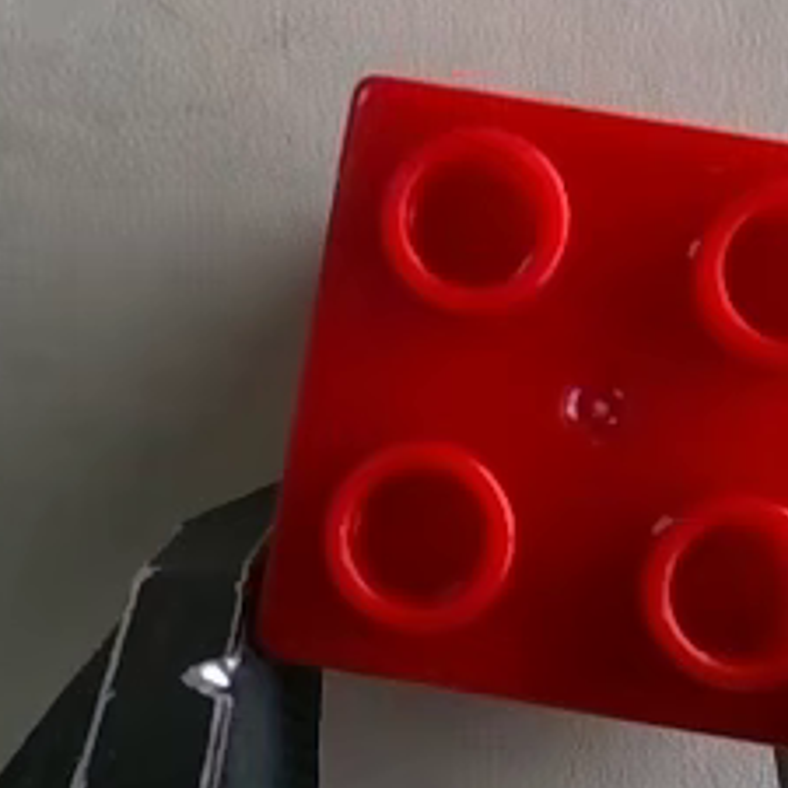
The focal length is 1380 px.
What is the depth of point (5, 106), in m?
0.112
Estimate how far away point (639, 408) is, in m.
0.074
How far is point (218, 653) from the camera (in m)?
0.073
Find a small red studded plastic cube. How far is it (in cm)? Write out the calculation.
Position in the image: (586, 471)
Endpoints: (551, 702), (648, 122)
Span in pixels = sqrt((648 - 551)^2 + (702 - 122)^2) = 588 px
Actual span ≈ 3.2 cm
Distance = focal length * actual span / span in pixels = 1380 * 3.2 / 588 = 7.5 cm
